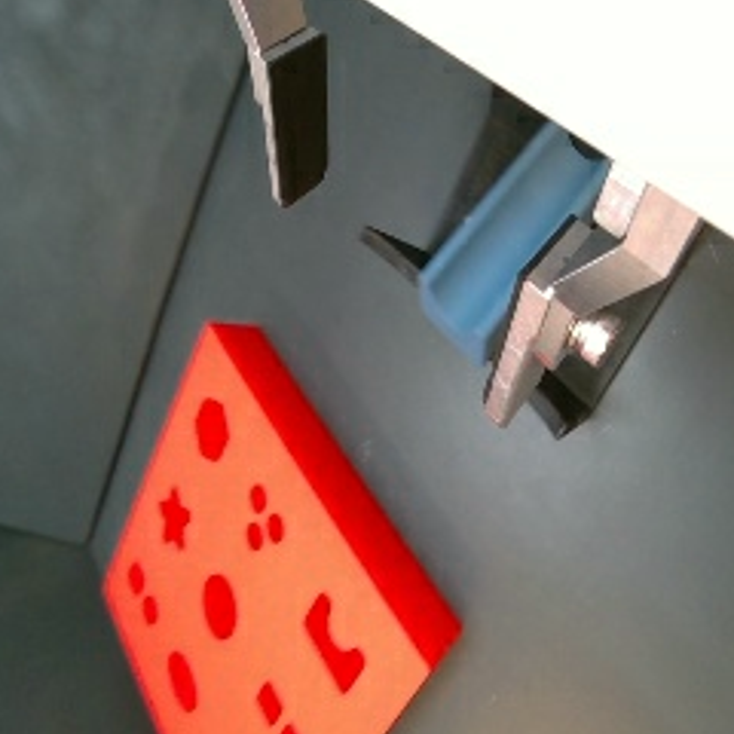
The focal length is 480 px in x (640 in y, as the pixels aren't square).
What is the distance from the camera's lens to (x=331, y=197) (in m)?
0.347

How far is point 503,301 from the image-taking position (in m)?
0.206

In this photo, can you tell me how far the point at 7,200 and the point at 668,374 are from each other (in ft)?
1.601

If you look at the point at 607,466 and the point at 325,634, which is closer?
the point at 607,466

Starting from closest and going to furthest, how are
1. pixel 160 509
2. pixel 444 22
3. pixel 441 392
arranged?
pixel 444 22
pixel 441 392
pixel 160 509

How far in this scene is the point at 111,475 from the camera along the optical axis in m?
0.508

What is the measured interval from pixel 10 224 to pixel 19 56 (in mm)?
104

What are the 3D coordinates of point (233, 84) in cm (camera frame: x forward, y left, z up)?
(39.0, 10.9, 17.4)

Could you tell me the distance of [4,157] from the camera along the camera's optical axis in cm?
38.2

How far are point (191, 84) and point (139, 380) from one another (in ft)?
0.730

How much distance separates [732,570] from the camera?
223 mm

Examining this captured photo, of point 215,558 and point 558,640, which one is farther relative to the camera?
point 215,558

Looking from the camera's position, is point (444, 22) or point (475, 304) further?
point (475, 304)

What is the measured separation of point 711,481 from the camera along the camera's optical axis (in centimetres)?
22.7

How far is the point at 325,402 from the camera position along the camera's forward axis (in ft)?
1.152

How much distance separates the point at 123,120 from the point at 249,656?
0.327 metres

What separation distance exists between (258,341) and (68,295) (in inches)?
7.82

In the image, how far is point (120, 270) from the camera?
0.429 meters

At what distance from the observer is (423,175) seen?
30.8cm

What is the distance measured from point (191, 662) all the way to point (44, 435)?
251 mm

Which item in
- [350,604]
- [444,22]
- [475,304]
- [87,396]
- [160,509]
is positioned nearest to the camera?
[444,22]

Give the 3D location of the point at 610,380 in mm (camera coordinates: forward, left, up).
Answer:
(246, -125, -5)

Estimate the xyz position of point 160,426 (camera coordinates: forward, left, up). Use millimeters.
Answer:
(459, 200, -43)
